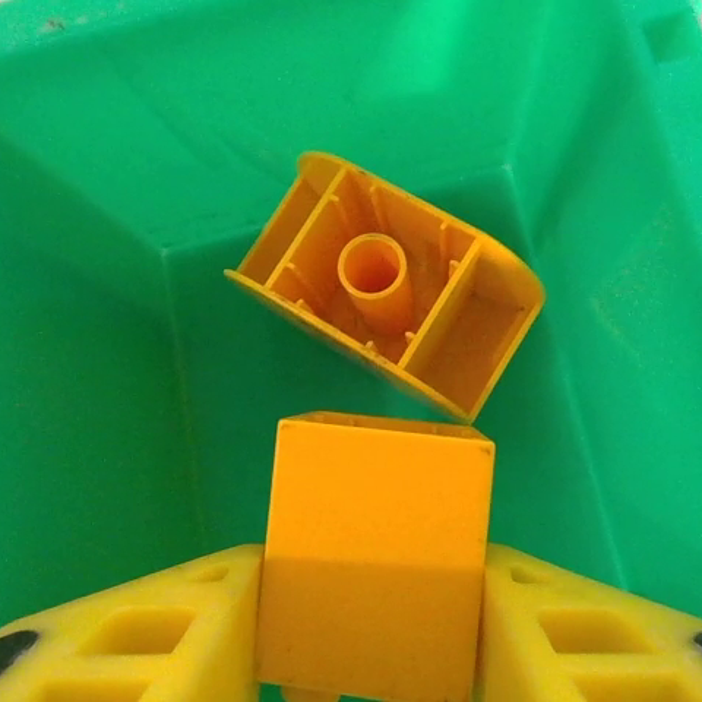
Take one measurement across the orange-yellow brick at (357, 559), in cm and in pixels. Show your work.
Real size ≈ 3.1 cm
Opposite edges: (263, 554), (484, 568)
Size in the image = √((484 − 263)² + (568 − 554)²) = 221 px
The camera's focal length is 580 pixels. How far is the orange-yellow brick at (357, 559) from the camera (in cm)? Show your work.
Depth = focal length × real size / size in the image = 580 × 3.1 / 221 = 8.1 cm
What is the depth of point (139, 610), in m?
0.071
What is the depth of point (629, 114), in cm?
8.3
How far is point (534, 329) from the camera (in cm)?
14.7
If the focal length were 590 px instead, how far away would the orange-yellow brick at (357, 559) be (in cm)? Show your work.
Depth = focal length × real size / size in the image = 590 × 3.1 / 221 = 8.3 cm
